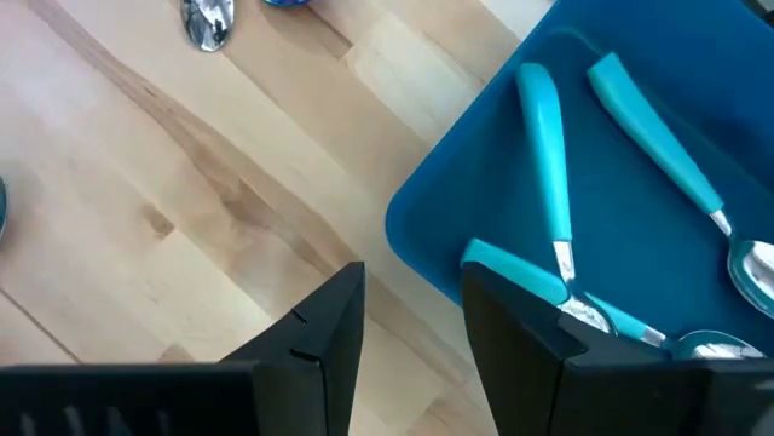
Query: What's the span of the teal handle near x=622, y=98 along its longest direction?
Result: Probably 11.0 cm.
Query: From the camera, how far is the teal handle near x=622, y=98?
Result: About 22.2 cm from the camera.
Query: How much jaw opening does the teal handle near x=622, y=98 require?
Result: Looks like 1.7 cm.
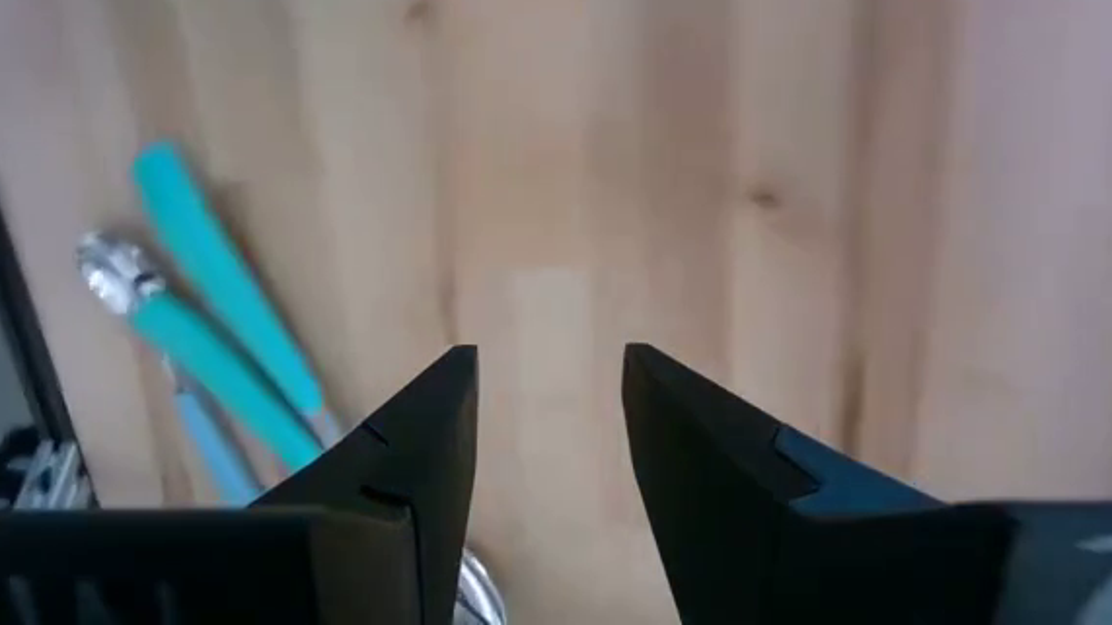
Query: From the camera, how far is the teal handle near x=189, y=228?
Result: About 22.0 cm from the camera.
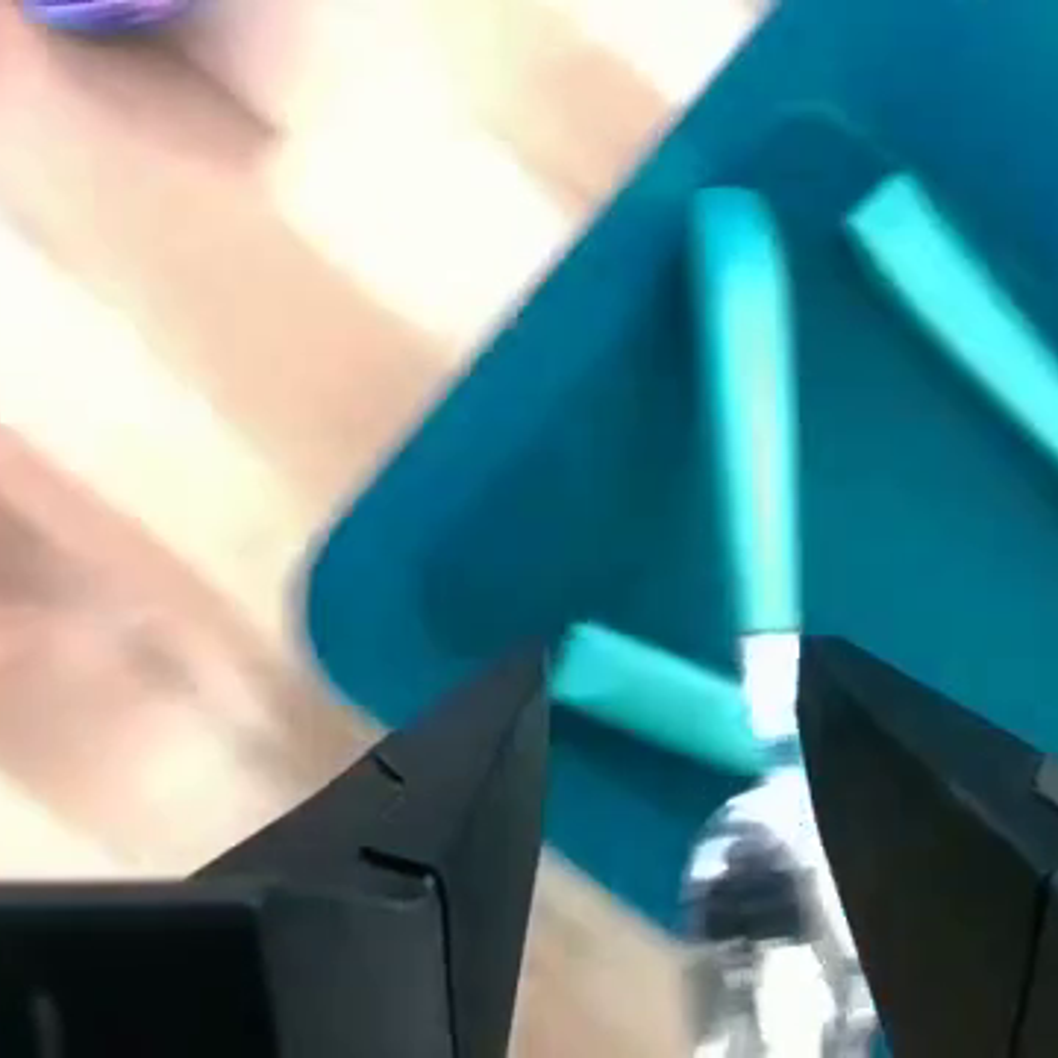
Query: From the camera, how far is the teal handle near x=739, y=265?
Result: About 20.5 cm from the camera.
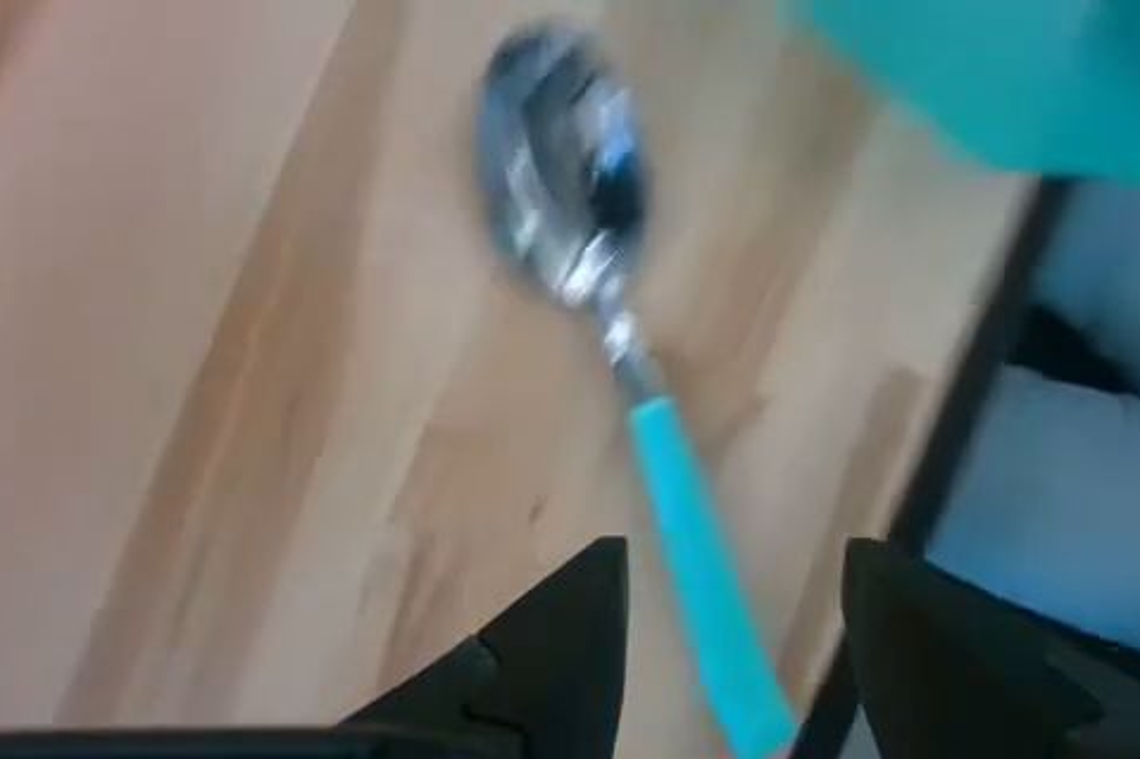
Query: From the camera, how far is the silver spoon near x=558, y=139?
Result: About 17.2 cm from the camera.
